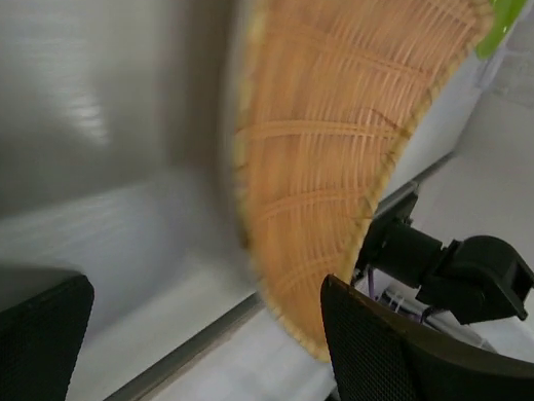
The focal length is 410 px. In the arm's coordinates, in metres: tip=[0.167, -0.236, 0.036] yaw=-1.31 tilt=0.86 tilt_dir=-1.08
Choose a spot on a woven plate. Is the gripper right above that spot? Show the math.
Woven plate: at (331, 139)
Where the gripper would land: (153, 247)
Offset right in the picture ≈ 0.112 m
Offset up in the picture ≈ 0.009 m
Picture right, in the arm's axes = (cos(yaw), sin(yaw)) = (cos(-1.31), sin(-1.31)) = (0.258, -0.966)
Picture up, in the arm's axes = (-sin(yaw), cos(yaw)) = (0.966, 0.258)
Move = offset right × picture right + offset up × picture up = 0.112 × (0.258, -0.966) + 0.009 × (0.966, 0.258) = (0.038, -0.106) m
New position = tip + move = (0.167, -0.236) + (0.038, -0.106) = (0.205, -0.342) m
Length of the move = √(0.038² + (-0.106)²) = 0.113 m
Lined up (within 0.02 m)? 0.113 ≥ 0.02, so no
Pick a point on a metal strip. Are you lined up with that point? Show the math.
Metal strip: at (147, 379)
Where the gripper would land: (153, 247)
Offset right in the picture ≈ -0.014 m
Offset up in the picture ≈ -0.088 m
Picture right, in the arm's axes = (cos(yaw), sin(yaw)) = (cos(-1.31), sin(-1.31)) = (0.258, -0.966)
Picture up, in the arm's axes = (-sin(yaw), cos(yaw)) = (0.966, 0.258)
Move = offset right × picture right + offset up × picture up = -0.014 × (0.258, -0.966) + (-0.088) × (0.966, 0.258) = (-0.089, -0.009) m
New position = tip + move = (0.167, -0.236) + (-0.089, -0.009) = (0.078, -0.245) m
Length of the move = √((-0.089)² + (-0.009)²) = 0.089 m
Lined up (within 0.02 m)? 0.089 ≥ 0.02, so no
